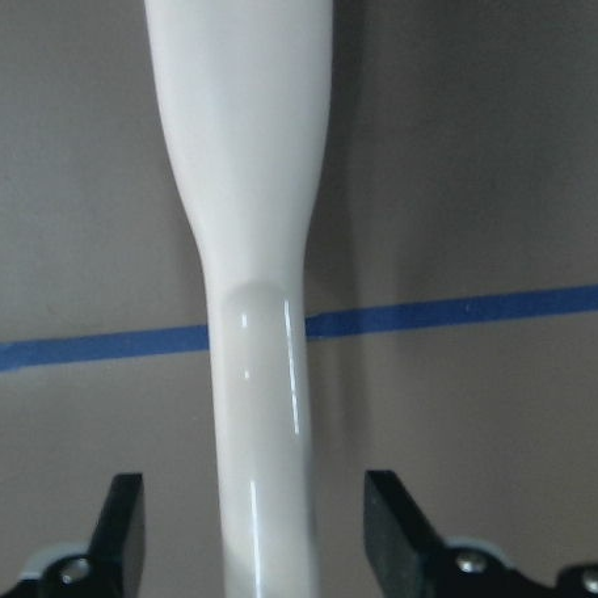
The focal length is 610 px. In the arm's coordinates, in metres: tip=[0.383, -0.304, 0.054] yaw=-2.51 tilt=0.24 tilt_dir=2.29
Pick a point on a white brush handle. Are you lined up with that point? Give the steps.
White brush handle: pixel (239, 34)
Spot straight below the gripper: (254, 506)
Offset right in the image ~ -0.004 m
Offset up in the image ~ 0.115 m
Image right, in the arm's axes = (cos(yaw), sin(yaw)) = (cos(-2.51), sin(-2.51)) = (-0.807, -0.590)
Image up, in the arm's axes = (-sin(yaw), cos(yaw)) = (0.590, -0.807)
Move = offset right * image right + offset up * image up = -0.004 * (-0.807, -0.590) + 0.115 * (0.590, -0.807) = (0.071, -0.090) m
Goal = tip + move = (0.383, -0.304) + (0.071, -0.090) = (0.454, -0.394) m
Distance to move = sqrt(0.071**2 + (-0.090)**2) = 0.115 m
Lined up (within 0.02 m)? 0.115 >= 0.02, so no
